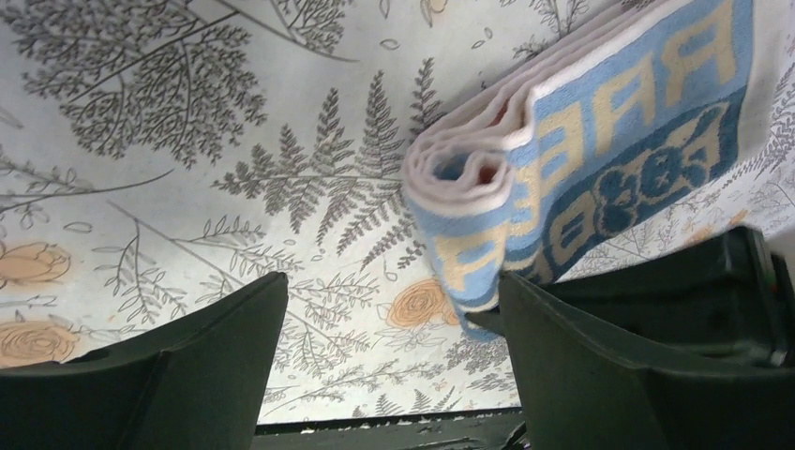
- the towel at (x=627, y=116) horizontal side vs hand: right
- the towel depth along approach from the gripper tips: 8.0 cm
